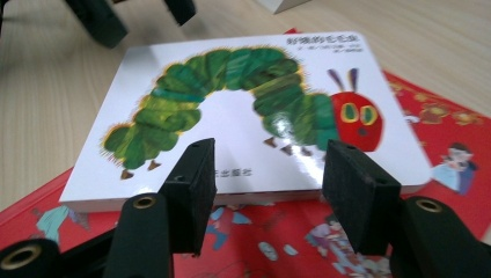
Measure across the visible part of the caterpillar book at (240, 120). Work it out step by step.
Actual size ≈ 18.0 cm
Edge pixels: (91, 129), (401, 111)
Apparent size = √((401 − 91)² + (129 − 111)²) = 311 px
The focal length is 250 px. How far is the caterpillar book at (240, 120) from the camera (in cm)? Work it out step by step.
Distance from the camera = focal length × actual size ÷ apparent size = 250 × 18.0 ÷ 311 = 14.5 cm
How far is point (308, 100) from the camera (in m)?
0.147
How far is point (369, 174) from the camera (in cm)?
6.8
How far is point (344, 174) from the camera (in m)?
0.079
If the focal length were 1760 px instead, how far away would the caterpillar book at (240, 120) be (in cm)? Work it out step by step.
Distance from the camera = focal length × actual size ÷ apparent size = 1760 × 18.0 ÷ 311 = 101.9 cm
